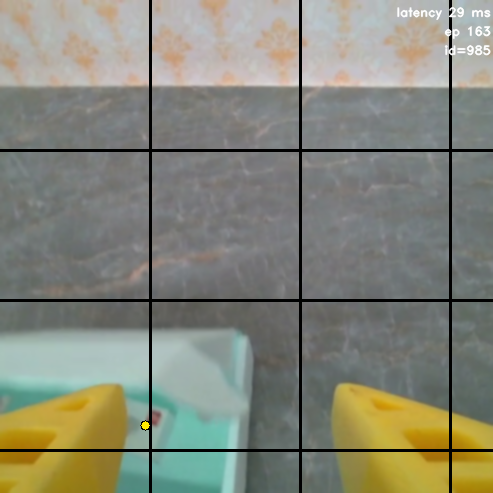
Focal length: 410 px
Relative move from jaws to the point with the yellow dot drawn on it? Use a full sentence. Along the gripper's own axes, the point with the yellow dot drawn on it is offset from the fingertips by 0.053 m left, 0.141 m down and 0.115 m forward.
